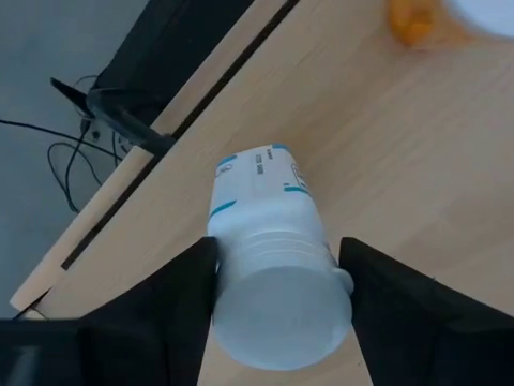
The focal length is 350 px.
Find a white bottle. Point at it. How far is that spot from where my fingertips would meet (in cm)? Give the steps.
Where the fingertips would meet: at (283, 257), depth ≈ 11.0 cm
White bottle: at (283, 305), depth ≈ 8.8 cm
Forward = object depth - fingertip depth = 8.8 - 11.0 = -2.2 cm
Right of the fingertips ≈ -0.2 cm
Down from the fingertips ≈ 0.8 cm
Straight-line distance = √(forward² + right² + down²) = √((-2.2)² + (-0.2)² + 0.8²) = 2.3 cm
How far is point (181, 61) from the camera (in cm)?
63.1
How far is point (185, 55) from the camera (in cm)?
62.7
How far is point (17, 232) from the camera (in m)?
1.367
